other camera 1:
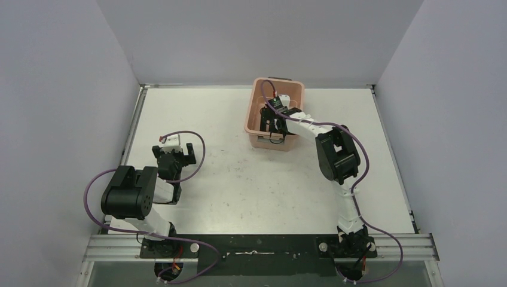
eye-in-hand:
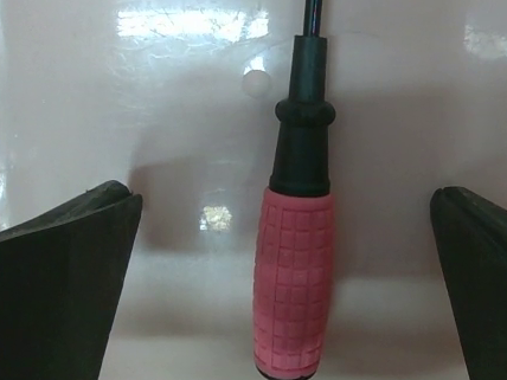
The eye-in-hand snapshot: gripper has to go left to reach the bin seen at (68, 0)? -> Yes.
